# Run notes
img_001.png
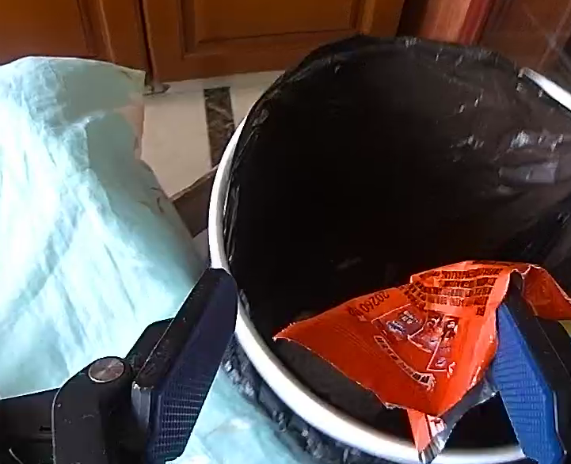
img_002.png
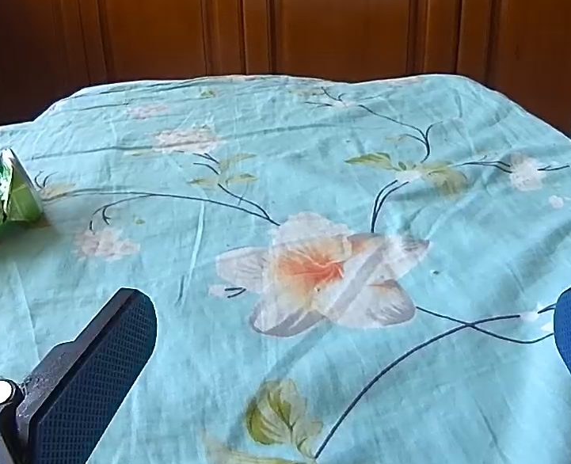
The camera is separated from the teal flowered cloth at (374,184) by 31.6 cm.
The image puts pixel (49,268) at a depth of 26.1 cm.
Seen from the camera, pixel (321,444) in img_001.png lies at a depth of 16.1 cm.
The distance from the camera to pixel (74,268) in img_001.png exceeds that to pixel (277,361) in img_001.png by 4.1 cm.
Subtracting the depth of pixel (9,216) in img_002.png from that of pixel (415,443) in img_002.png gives -10.8 cm.
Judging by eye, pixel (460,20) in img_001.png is 68.5 cm from the camera.
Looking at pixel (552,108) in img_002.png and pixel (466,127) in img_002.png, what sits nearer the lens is pixel (466,127) in img_002.png.
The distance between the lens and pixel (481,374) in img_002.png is 18.5 cm.
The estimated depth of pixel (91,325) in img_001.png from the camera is 18.5 cm.
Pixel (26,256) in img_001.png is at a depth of 19.9 cm.
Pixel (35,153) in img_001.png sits 22.4 cm from the camera.
